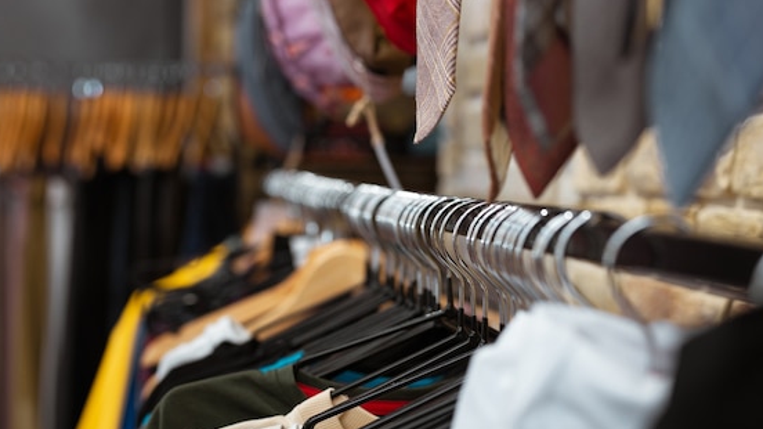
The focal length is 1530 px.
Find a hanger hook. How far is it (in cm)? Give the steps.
Pixel: (614, 280)
Endpoints: (637, 217), (651, 367)
Span in pixels = √((651 − 637)² + (367 − 217)²) = 151 px
Actual span ≈ 10.5 cm
Distance = focal length × actual span ÷ span in pixels = 1530 × 10.5 ÷ 151 = 106.4 cm
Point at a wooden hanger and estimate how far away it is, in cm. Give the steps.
Pixel: (279, 298)
Endpoints: (141, 359), (365, 256)
Span in pixels = √((365 − 141)² + (359 − 256)²) = 247 px
Actual span ≈ 30.4 cm
Distance = focal length × actual span ÷ span in pixels = 1530 × 30.4 ÷ 247 = 188.3 cm
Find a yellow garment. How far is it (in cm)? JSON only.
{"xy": [109, 408], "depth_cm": 220.3}
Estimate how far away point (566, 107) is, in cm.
119.8
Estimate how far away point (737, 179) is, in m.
1.67
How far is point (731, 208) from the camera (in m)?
1.69
